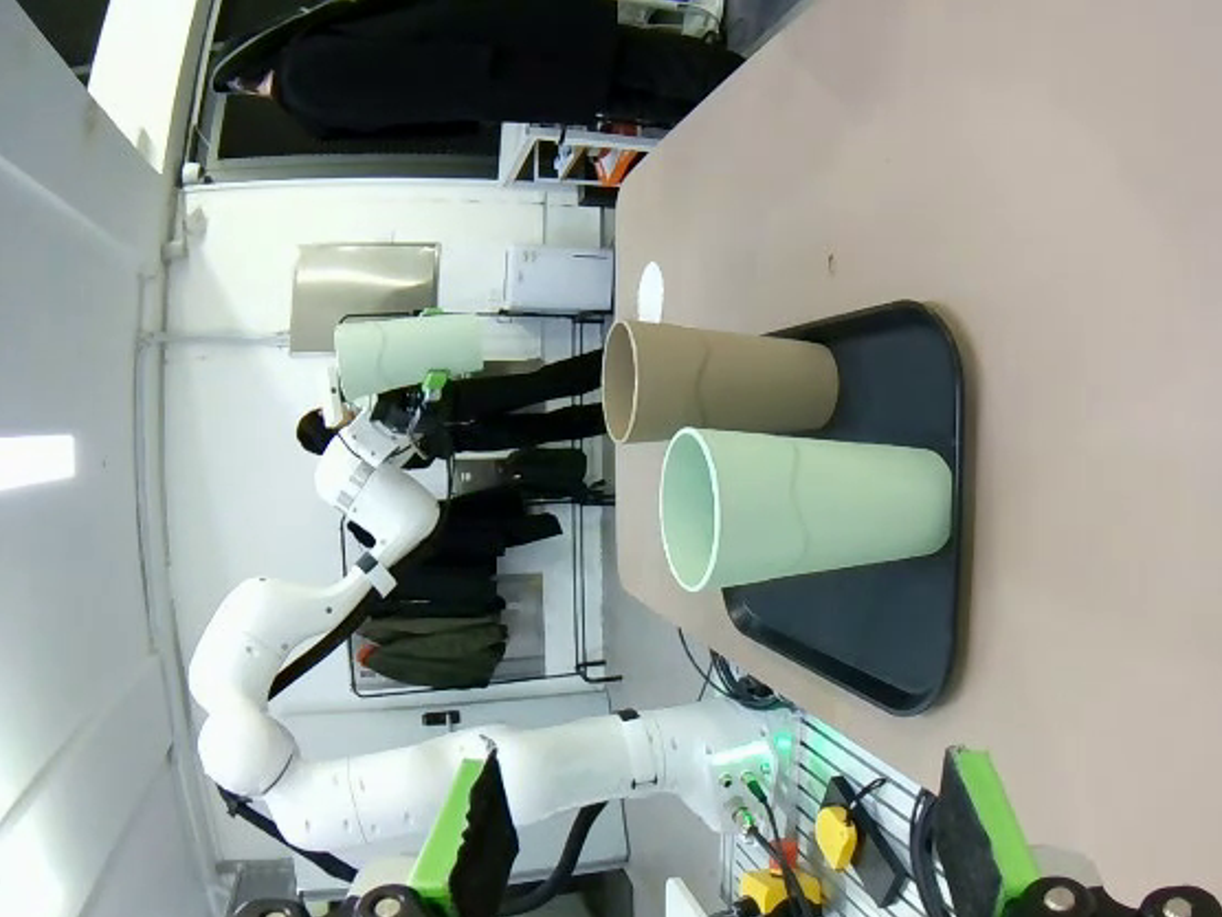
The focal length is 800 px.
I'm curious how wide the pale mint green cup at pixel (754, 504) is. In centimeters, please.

~7.2 cm.

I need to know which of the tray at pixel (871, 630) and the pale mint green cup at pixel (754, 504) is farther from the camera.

The tray.

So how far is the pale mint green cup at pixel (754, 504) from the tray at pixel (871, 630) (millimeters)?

~197 mm.

